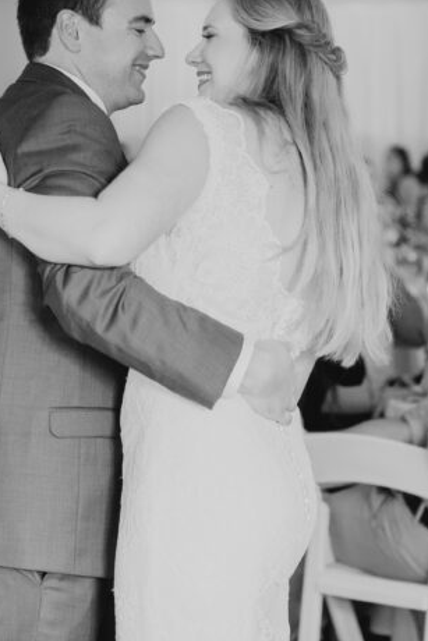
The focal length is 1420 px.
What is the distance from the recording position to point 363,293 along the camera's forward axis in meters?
2.07

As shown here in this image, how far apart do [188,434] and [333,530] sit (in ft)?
4.86

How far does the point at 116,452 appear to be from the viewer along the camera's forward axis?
2.11 meters

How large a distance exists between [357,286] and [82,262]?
423 mm

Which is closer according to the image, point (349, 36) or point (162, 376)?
point (162, 376)

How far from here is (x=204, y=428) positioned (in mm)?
1998

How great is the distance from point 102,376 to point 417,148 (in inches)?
474

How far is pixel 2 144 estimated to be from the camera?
2.05 m

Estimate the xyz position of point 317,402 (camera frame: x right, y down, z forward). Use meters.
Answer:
(0.29, 0.23, 4.05)

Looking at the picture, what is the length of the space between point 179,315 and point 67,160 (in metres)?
0.28

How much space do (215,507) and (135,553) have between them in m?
0.13

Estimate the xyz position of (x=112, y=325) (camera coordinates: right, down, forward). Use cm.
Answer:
(-13, 1, 188)

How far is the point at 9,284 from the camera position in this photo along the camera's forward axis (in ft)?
6.70

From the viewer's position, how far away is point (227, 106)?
2017 mm

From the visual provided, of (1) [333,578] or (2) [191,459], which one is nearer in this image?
(2) [191,459]

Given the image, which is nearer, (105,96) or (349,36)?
(105,96)

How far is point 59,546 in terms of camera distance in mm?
2038

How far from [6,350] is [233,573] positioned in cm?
44

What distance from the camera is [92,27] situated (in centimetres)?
216

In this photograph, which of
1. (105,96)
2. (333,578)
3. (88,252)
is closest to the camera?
(88,252)

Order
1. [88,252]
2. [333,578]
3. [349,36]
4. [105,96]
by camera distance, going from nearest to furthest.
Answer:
[88,252], [105,96], [333,578], [349,36]

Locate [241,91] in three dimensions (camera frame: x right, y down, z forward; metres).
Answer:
(0.04, -0.33, 2.06)

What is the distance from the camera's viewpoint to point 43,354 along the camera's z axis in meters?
2.04
